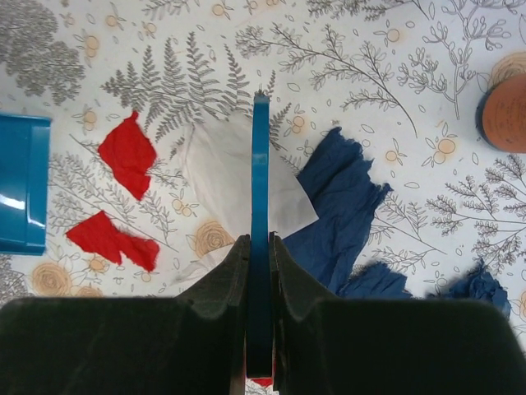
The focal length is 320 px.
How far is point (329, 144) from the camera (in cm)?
25.3
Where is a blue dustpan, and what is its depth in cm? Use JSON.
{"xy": [25, 135], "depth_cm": 28.2}
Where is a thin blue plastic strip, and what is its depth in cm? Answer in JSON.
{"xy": [260, 331], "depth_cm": 11.3}
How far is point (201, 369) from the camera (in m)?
0.035
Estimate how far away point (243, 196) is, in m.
0.274
